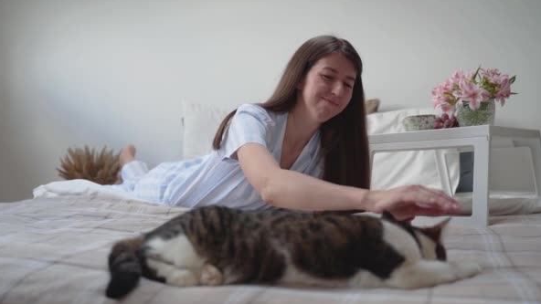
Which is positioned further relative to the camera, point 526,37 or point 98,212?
point 526,37

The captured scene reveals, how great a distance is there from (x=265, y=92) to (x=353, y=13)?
0.66m

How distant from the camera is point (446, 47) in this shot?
6.68ft

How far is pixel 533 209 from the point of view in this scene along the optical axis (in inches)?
52.8

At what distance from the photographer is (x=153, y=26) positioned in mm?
2659

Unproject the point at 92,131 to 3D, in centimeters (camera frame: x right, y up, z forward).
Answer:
(-122, 14, 278)

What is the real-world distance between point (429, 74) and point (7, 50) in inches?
109

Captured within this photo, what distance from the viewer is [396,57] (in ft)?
6.95

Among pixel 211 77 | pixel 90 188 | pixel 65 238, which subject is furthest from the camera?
pixel 211 77

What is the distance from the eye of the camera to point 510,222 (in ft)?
3.82

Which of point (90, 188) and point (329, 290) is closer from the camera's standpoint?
point (329, 290)

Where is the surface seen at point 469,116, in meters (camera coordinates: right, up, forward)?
(0.66, 0.12, 1.34)

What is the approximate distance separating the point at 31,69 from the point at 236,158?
2.40 m

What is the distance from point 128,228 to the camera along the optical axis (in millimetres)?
1001

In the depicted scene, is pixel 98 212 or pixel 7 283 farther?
pixel 98 212

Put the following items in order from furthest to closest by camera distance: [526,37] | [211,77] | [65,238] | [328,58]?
1. [211,77]
2. [526,37]
3. [328,58]
4. [65,238]

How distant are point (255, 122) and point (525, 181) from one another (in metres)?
1.60

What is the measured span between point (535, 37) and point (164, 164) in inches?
71.8

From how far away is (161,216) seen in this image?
1.19 metres

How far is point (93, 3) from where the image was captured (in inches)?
108

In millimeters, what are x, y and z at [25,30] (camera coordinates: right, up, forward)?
(-1714, 849, 2827)

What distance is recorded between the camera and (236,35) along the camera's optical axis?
2.47 m

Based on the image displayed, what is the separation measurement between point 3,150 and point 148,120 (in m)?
1.06
